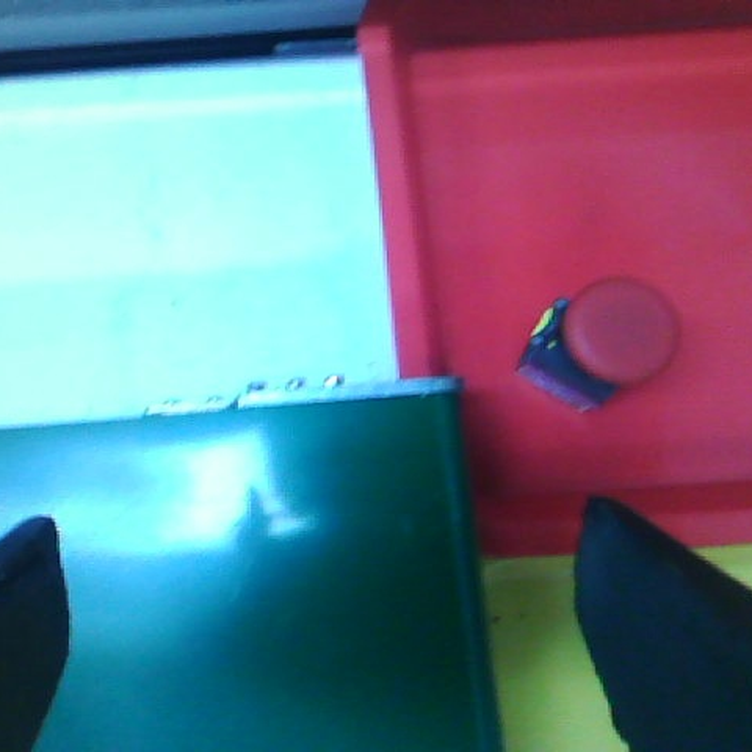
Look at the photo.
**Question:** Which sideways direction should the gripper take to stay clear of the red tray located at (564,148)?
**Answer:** left

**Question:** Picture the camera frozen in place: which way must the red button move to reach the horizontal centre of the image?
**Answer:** left

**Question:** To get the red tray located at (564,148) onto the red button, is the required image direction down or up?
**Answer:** down

